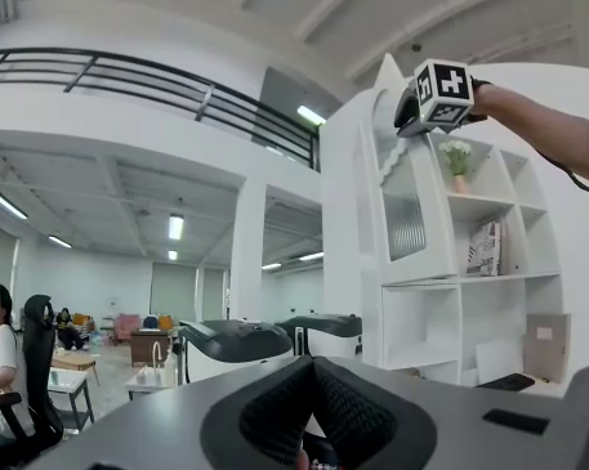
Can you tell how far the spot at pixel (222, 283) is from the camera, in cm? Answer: 597.0 centimetres
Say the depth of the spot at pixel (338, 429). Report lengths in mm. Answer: 64 millimetres
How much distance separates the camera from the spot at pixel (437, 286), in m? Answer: 0.514 metres
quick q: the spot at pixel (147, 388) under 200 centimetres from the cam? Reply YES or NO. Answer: YES
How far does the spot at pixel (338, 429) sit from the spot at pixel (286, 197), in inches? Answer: 89.4 inches
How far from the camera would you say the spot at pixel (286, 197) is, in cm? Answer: 227.1 centimetres
